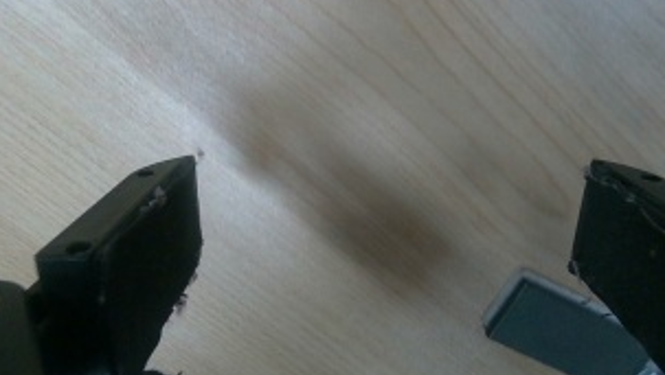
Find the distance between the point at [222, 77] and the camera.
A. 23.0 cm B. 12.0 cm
B. 12.0 cm
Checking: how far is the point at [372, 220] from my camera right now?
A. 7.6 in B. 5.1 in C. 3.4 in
B. 5.1 in
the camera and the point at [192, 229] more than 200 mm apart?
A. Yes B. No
B. No
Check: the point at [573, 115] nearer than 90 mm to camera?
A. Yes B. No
B. No
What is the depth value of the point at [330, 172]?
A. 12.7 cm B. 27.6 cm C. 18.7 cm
A. 12.7 cm
